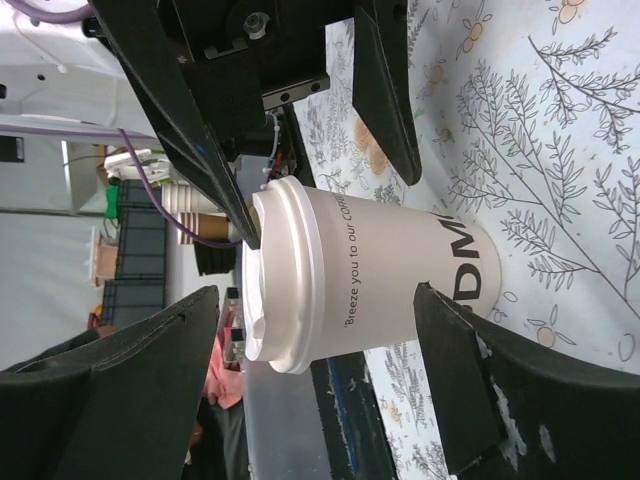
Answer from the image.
Input: Depth comparison between pixel <96, 53> and pixel <53, 244>: which is farther?
Output: Pixel <53, 244>.
Input: between pixel <170, 75> and pixel <66, 290> which is further from camera
Output: Pixel <66, 290>.
Input: What's the range from the camera to pixel <119, 22>? Measure in cm. A rough figure will do.
Output: 15 cm.
Input: pixel <249, 452> or pixel <34, 172> nearer to camera
Output: Pixel <249, 452>.
Input: Checking: how far is pixel <66, 290> from pixel <119, 22>? Measure in cm. A rough figure will do.
Output: 298 cm.
Input: I'm wondering how far pixel <34, 172> is from pixel <96, 53>. Measure in cm. A rough figure will do.
Output: 357 cm.
Input: Using depth, how far is pixel <53, 244> from pixel <249, 452>? Measure in cm. A rough figure will do.
Output: 272 cm.
